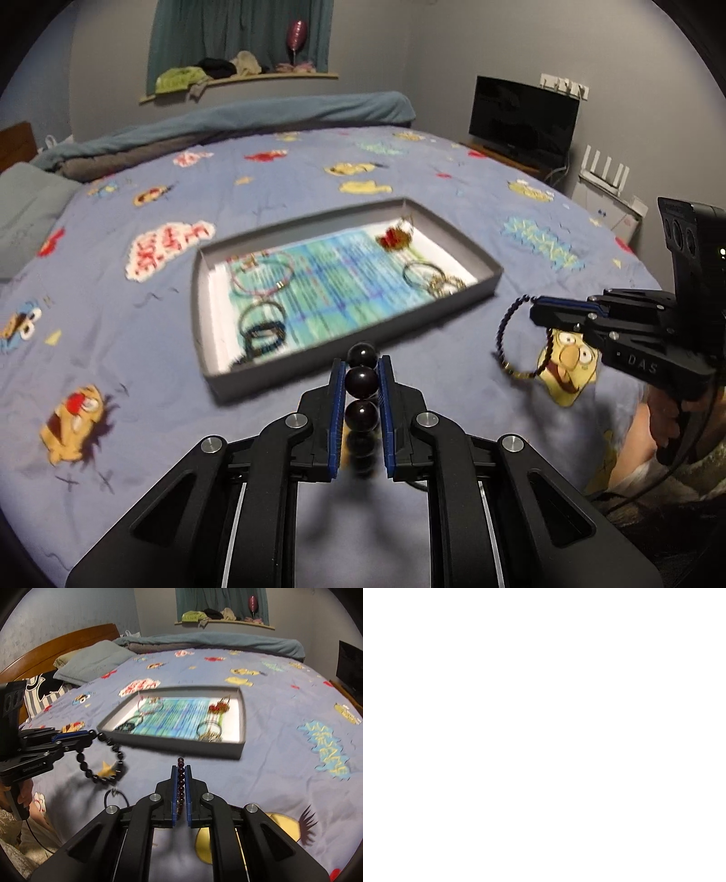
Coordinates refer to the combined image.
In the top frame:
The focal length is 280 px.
Hey, which is nearer the camera, pixel 323,484 or the grey tray at pixel 317,362?
pixel 323,484
which is nearer, pixel 465,363 or pixel 267,119
pixel 465,363
What's the distance to pixel 312,535 from the camera position in m? Digits only.
0.125
How much farther off is pixel 426,93 than pixel 293,479 in m? Digits only.
1.782
